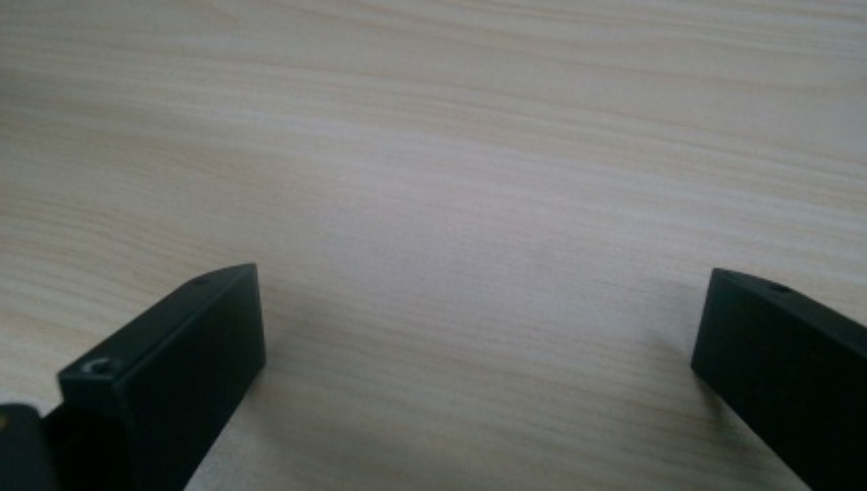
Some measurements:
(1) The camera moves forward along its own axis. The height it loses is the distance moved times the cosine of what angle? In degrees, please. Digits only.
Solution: 26
